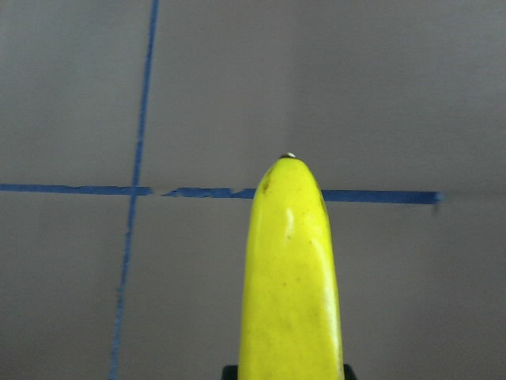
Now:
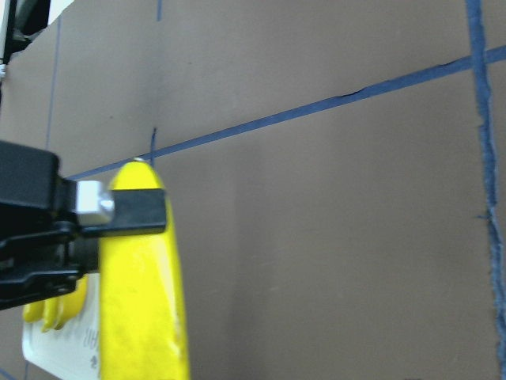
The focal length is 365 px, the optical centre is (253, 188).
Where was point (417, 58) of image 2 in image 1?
[108, 177]
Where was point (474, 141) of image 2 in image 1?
[120, 242]
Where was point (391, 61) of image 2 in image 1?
[97, 174]
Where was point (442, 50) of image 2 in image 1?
[120, 177]
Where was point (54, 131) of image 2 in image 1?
out of view
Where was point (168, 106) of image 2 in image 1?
out of view
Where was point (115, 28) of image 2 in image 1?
out of view
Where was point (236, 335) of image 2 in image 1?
out of view
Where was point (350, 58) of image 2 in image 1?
[78, 162]
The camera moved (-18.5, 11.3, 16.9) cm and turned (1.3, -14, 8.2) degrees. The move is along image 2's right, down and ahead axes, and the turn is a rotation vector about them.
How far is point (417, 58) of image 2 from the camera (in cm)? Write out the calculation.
In image 1: (108, 177)
Lens distortion: small
With the camera's turn undone = (108, 177) rotated by (-1.3, 14, -8.2) degrees = (204, 199)
Disparity in x = 204 - 417 = -213 px
Pixels from centre = 204 - 253 = -49 px
Depth = (focal length × move right - pixels from centre × move ahead) / disparity = (365 × (-18.5) - (-49) × 16.9) / (-213) = (-6752.5 - (-828.1)) / (-213) = -5924.4 / (-213) = 27.8 cm
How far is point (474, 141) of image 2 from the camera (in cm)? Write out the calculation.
In image 1: (120, 242)
Lens distortion: small
With the camera's turn undone = (120, 242) rotated by (-1.3, 14, -8.2) degrees = (223, 259)
Disparity in x = 223 - 474 = -251 px
Pixels from centre = 223 - 253 = -30 px
Depth = (focal length × move right - pixels from centre × move ahead) / disparity = (365 × (-18.5) - (-30) × 16.9) / (-251) = (-6752.5 - (-507)) / (-251) = -6245.5 / (-251) = 24.9 cm
